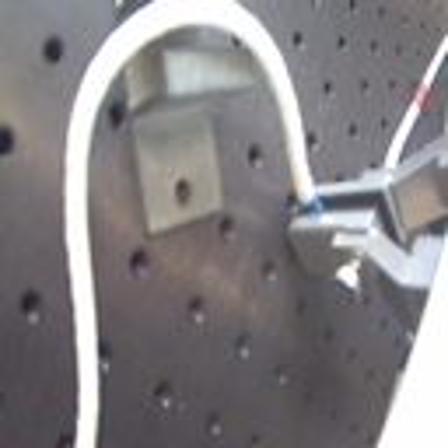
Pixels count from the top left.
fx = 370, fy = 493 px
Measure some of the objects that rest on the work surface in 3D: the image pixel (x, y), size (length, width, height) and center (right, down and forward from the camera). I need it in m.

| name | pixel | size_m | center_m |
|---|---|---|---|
| gray metal angle bracket | [173, 92] | [0.040, 0.028, 0.027] | [-0.009, -0.019, 0.103] |

